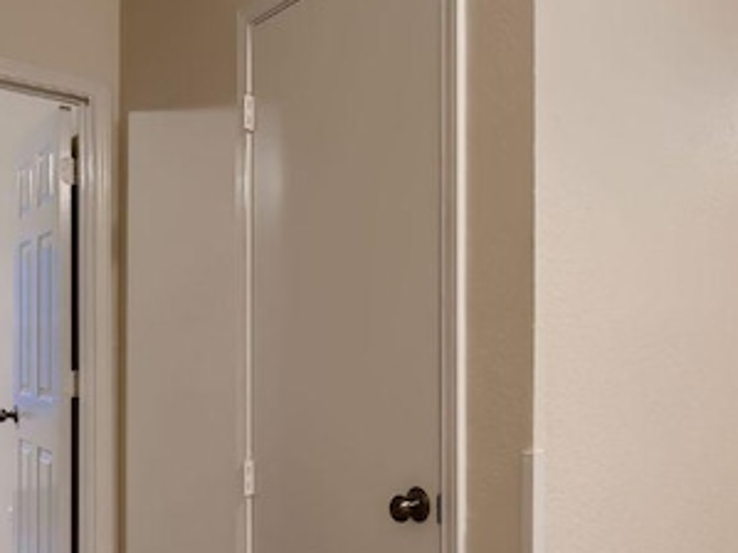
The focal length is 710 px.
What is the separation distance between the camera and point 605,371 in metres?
1.32

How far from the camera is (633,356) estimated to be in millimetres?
1386

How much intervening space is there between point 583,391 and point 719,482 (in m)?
0.66

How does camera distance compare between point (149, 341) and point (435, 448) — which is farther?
point (149, 341)

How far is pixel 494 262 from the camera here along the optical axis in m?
1.29

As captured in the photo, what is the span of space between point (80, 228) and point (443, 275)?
1760 mm

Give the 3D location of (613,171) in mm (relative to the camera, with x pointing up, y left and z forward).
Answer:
(208, -489, 1371)

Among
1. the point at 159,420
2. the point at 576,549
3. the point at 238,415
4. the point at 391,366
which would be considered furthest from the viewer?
the point at 159,420

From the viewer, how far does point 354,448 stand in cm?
158

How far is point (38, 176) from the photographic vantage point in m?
3.17

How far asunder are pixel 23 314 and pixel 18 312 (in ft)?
0.30

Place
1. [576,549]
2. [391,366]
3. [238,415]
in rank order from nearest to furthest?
[576,549], [391,366], [238,415]

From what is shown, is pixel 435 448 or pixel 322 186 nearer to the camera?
pixel 435 448

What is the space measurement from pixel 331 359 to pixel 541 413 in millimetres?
597

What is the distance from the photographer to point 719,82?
5.51ft

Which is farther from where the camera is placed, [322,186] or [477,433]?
[322,186]

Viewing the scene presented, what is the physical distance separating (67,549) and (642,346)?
2.23m

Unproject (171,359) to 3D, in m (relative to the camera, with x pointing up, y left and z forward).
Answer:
(-0.27, 0.59, 2.35)

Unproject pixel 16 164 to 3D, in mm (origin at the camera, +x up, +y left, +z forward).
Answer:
(497, 1586, 3763)

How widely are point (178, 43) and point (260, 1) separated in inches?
21.0

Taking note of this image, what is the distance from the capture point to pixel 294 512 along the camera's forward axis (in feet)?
5.77

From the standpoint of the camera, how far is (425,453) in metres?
1.39

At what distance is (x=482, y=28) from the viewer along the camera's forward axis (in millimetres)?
1348
